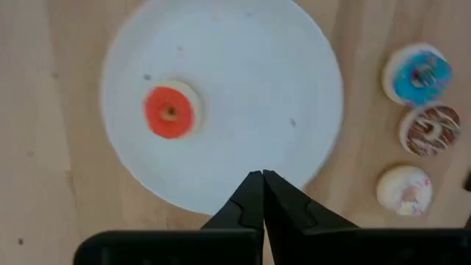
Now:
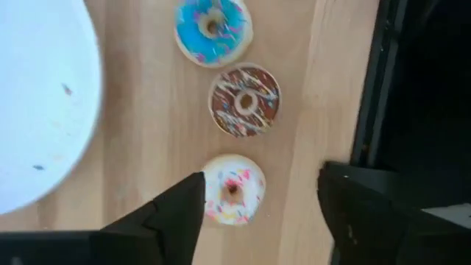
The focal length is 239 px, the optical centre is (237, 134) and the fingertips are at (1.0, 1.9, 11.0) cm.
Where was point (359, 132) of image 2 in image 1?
out of view
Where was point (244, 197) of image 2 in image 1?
[418, 197]
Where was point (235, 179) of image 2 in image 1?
[417, 185]
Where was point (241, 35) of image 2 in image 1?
[445, 85]
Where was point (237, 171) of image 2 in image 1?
[421, 180]
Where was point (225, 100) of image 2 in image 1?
[421, 131]
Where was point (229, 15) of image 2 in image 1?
[437, 70]
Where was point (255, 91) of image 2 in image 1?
[443, 124]
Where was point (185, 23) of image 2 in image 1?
[405, 78]
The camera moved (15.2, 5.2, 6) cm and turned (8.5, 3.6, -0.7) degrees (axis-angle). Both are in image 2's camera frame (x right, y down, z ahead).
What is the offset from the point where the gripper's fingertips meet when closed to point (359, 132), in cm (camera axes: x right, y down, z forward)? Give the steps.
In image 1: out of view, so can't triangulate
Estimated depth ≈ 17.7 cm
Right of the camera = (x - centre x) × depth / focal length = (359 - 237) × 17.7 / 239 = 9.0 cm
Down from the camera = (y - centre y) × depth / focal length = (132 - 134) × 17.7 / 239 = -0.1 cm
Offset = (right, down, depth) - fingertips = (9.0, -0.1, 17.7) - (1.0, 1.9, 11.0) = (8.0, -2.0, 6.7) cm
Between the fingers? no
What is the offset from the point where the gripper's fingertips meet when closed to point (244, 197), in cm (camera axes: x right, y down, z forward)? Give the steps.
In image 1: (418, 197)
Lens distortion: small
Without the rotation = (418, 197) rotated by (-8.5, -3.6, 0.7) degrees = (403, 235)
Parallax in x = 403 - 244 = 159 px
Pixels from centre = 403 - 237 = 166 px
Depth = (focal length × move right - pixels from centre × move ahead) / parallax = (239 × 15.2 - 166 × 6) / 159 = (3632.8 - 996) / 159 = 2636.8 / 159 = 16.6 cm
Right of the camera = (x - centre x) × depth / focal length = (244 - 237) × 16.6 / 239 = 0.5 cm
Down from the camera = (y - centre y) × depth / focal length = (197 - 134) × 16.6 / 239 = 4.4 cm
Offset = (right, down, depth) - fingertips = (0.5, 4.4, 16.6) - (1.0, 1.9, 11.0) = (-0.5, 2.5, 5.6) cm
Between the fingers? no
